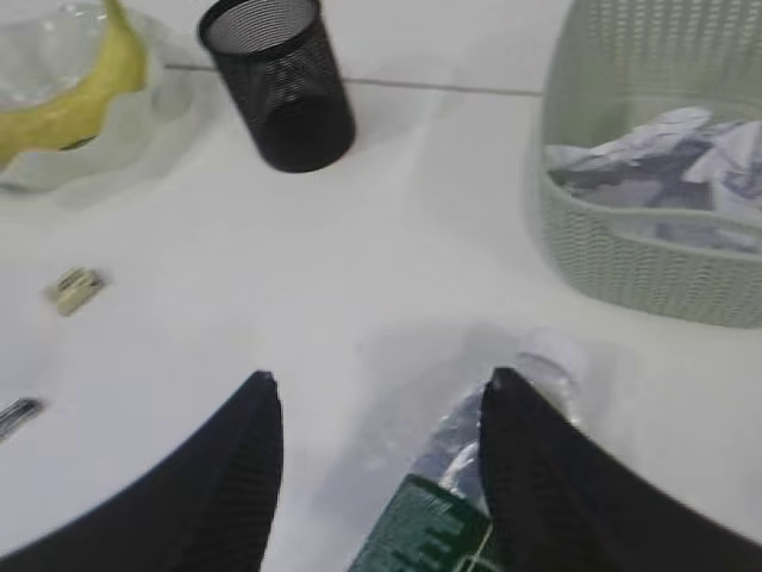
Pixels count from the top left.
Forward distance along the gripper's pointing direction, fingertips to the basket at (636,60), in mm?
314 mm forward.
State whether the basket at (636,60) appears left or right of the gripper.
The basket at (636,60)? right.
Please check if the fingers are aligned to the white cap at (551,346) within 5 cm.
no
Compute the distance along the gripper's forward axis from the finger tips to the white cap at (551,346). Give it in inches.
Roughly 5.1 in ahead of the tips.
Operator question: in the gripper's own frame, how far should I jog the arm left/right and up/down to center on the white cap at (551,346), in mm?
It's 83 mm right and 74 mm down.
